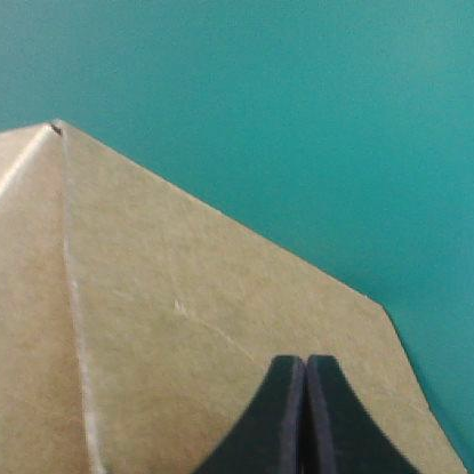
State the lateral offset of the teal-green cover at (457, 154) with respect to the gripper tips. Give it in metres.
right: 0.074
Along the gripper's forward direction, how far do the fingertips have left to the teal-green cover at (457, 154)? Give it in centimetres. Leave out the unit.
16.5
